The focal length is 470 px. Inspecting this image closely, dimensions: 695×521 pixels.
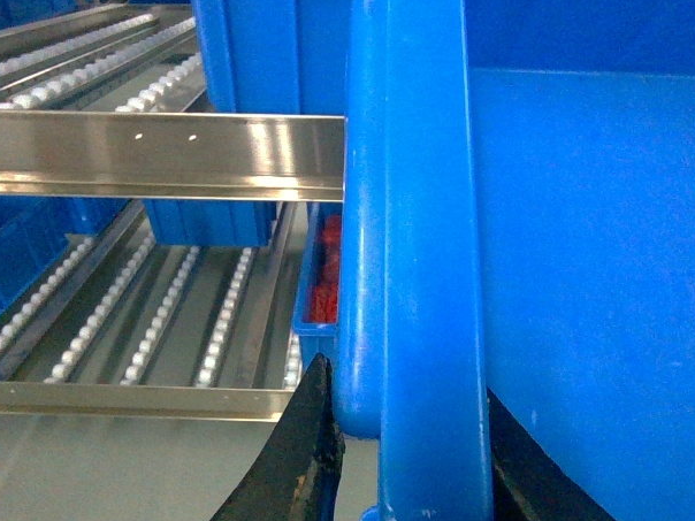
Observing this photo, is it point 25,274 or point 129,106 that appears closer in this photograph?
point 129,106

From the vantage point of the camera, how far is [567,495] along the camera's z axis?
0.062 meters

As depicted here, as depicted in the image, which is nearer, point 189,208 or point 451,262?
point 451,262

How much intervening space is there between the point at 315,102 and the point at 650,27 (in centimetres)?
31.0

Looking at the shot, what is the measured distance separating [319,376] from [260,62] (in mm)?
436

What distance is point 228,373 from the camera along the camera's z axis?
102.0 centimetres

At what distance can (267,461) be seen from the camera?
0.068 m

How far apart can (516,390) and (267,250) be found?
3.633ft

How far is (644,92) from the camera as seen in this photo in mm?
276

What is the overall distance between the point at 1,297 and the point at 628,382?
1.197m

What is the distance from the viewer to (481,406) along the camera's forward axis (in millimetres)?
65

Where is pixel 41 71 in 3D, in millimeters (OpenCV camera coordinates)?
(-548, -340, 833)

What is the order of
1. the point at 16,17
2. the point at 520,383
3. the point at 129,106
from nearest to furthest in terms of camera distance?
the point at 520,383, the point at 129,106, the point at 16,17

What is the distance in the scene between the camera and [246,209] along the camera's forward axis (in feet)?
3.994

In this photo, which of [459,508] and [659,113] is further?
[659,113]

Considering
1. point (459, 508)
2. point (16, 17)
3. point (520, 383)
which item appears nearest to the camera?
point (459, 508)

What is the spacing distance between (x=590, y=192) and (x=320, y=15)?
29.8 cm

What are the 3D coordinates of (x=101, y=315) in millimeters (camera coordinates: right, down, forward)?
(-561, 126, 1058)

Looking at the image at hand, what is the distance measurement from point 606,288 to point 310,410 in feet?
0.705

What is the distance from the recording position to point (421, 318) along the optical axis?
70 millimetres

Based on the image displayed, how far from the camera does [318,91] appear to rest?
1.561 feet

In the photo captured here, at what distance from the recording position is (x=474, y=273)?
0.071 metres

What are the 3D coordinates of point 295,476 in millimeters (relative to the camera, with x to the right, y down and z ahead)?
(-7, 30, 65)
